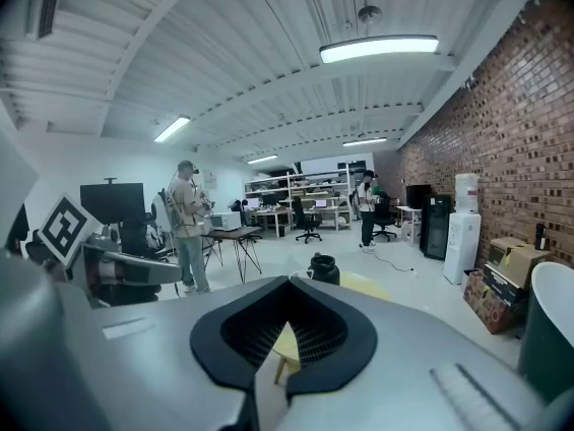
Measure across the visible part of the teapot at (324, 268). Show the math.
Actual span ≈ 11.5 cm
Endpoints: (310, 265), (340, 272)
Span in pixels = sqrt((340 - 310)^2 + (272 - 265)^2) = 31 px
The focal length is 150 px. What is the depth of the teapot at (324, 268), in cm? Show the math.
Distance from the camera = focal length * actual span / span in pixels = 150 * 11.5 / 31 = 55.6 cm
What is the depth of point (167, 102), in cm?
185.0
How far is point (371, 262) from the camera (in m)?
2.279
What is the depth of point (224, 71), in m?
1.583
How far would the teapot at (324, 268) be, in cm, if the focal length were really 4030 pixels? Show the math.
Distance from the camera = focal length * actual span / span in pixels = 4030 * 11.5 / 31 = 1495.0 cm
